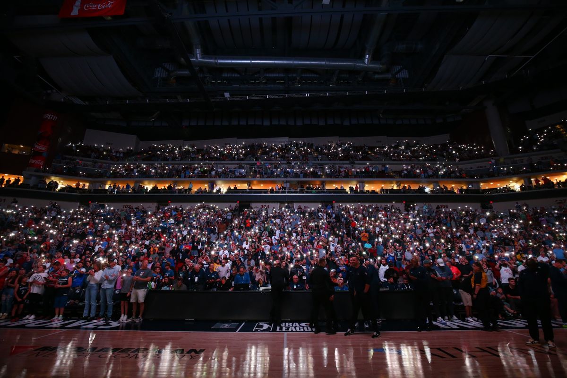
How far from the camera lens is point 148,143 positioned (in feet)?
109

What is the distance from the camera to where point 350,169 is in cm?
2723

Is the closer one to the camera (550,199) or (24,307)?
(24,307)

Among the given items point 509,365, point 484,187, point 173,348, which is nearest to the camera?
point 509,365

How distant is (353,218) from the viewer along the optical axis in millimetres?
17547

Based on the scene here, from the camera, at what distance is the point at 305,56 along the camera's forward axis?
23938 millimetres

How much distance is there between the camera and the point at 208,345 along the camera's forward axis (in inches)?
183

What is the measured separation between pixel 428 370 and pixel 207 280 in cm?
631

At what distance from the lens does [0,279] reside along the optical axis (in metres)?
6.91

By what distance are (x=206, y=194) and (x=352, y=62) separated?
1880 centimetres

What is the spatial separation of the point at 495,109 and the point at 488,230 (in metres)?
20.0

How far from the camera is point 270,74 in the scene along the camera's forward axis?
1010 inches

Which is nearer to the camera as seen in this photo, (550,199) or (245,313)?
(245,313)

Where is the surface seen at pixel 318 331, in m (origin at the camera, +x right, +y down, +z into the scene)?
(0.77, 3.15, 5.36)

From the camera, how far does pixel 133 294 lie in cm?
672

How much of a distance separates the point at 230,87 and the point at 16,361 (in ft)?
80.4

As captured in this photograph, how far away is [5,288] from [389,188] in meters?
28.5

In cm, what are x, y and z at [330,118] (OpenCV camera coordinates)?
(646, -954, 3294)

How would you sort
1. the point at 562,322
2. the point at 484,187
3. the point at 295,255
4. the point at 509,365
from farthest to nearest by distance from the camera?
the point at 484,187 → the point at 295,255 → the point at 562,322 → the point at 509,365

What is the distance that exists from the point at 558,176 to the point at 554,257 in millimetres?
20551

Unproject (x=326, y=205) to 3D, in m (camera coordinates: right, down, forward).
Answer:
(4.25, 1.65, 23.80)

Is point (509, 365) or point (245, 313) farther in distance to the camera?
point (245, 313)

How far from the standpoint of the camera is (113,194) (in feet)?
80.2
